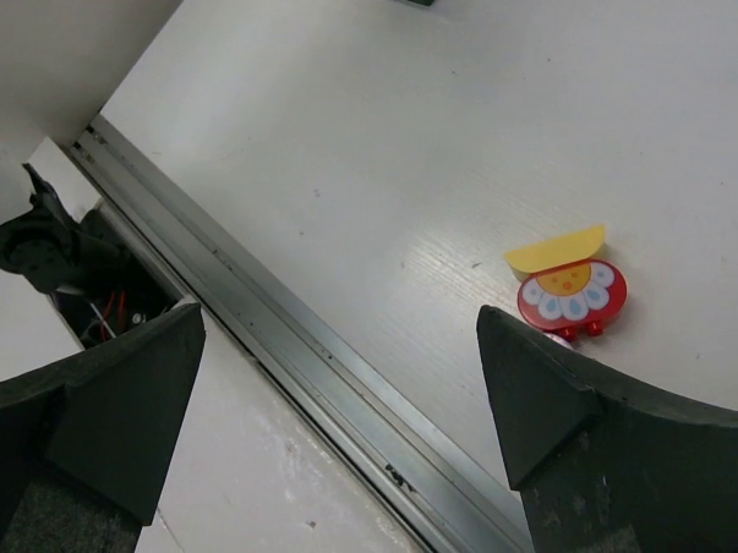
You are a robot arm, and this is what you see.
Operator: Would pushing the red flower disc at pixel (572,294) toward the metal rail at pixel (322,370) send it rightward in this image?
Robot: no
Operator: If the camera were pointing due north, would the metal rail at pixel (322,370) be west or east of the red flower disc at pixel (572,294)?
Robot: west
